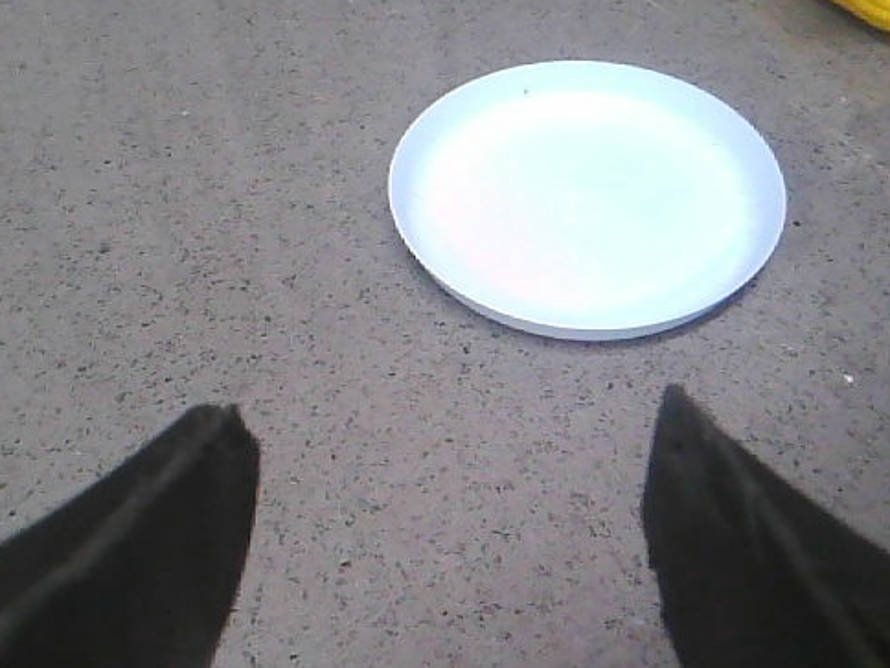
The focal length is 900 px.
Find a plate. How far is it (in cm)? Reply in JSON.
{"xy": [591, 201], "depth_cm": 43.3}
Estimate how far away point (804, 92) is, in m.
0.492
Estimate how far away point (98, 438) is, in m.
0.358
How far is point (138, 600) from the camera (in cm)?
8.6
